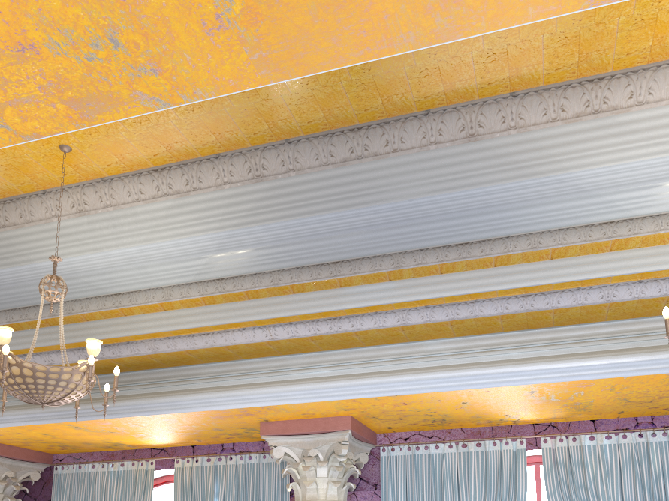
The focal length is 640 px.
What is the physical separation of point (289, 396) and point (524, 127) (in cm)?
307

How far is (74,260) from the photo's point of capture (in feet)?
20.2

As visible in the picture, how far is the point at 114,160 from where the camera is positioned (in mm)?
5673

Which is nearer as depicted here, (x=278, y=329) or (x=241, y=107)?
(x=241, y=107)

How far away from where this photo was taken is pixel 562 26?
442cm

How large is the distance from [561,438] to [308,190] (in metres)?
3.85

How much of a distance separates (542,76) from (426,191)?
1.07m

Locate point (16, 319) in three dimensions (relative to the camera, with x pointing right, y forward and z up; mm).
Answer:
(-3195, 6611, -692)

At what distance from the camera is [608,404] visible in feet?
20.2

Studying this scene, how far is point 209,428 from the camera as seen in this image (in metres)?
7.20

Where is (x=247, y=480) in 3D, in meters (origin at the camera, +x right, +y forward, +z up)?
(-1.11, 7.67, -2.81)

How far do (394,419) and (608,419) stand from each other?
235 centimetres

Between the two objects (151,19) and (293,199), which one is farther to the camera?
(293,199)

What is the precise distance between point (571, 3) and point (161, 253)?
4.62m

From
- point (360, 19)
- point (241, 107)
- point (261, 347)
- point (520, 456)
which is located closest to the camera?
point (360, 19)

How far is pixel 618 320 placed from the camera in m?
5.65

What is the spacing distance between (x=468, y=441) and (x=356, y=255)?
9.47 feet

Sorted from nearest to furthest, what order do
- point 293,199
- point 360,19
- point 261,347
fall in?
point 360,19, point 293,199, point 261,347

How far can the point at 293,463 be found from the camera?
265 inches

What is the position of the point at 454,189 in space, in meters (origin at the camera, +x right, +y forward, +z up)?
(0.90, 5.11, 0.44)

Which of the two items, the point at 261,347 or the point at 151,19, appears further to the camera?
the point at 261,347

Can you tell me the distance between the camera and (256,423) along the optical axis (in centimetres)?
695

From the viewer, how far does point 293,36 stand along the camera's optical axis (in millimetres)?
2104
